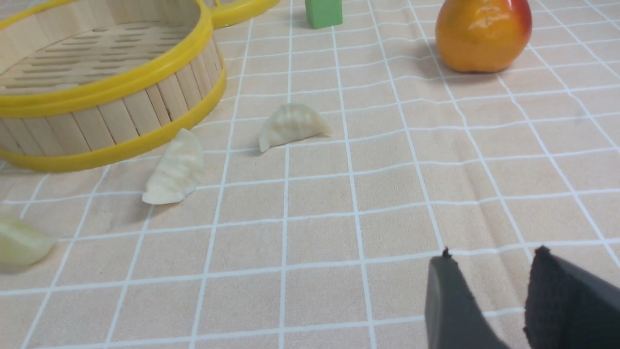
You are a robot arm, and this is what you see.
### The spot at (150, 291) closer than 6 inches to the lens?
No

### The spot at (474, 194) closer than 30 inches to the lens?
Yes

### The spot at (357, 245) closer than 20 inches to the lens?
Yes

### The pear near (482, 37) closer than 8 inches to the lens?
No

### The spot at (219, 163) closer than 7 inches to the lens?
No

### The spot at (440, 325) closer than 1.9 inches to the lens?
No

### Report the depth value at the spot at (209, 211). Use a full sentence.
The distance between the lens and the spot at (209, 211) is 12.3 inches.

